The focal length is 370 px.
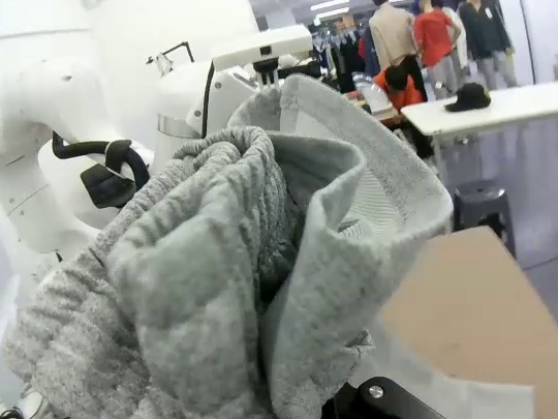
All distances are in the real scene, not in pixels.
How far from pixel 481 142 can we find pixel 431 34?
124.2 centimetres

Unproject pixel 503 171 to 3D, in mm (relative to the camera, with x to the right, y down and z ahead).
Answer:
(1901, -350, 2772)

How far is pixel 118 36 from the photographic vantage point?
364.2cm

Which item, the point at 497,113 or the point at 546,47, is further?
the point at 546,47

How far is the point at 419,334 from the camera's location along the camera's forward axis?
53.7 centimetres

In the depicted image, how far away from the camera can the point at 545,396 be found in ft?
1.13

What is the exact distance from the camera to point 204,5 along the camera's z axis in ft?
11.55

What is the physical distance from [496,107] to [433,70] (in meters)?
2.10

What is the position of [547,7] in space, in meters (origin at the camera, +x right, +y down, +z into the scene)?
(3.575, -2.798, 3.566)

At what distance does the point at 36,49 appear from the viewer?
2.77 meters

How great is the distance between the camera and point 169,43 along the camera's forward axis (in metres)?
3.68

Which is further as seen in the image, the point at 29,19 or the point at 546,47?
the point at 546,47

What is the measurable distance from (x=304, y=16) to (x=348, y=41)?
3.54 m

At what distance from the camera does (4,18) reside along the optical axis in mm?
2402

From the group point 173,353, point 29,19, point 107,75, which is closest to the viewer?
point 173,353

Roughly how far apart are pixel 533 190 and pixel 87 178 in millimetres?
3638

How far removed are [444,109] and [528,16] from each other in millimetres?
4303

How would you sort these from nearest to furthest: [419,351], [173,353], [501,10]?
[173,353], [419,351], [501,10]

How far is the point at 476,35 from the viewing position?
343.4 centimetres

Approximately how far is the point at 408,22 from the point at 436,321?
374.5cm

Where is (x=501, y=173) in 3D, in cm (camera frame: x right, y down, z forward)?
(185.9, -32.8, 274.4)

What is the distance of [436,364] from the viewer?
471 millimetres
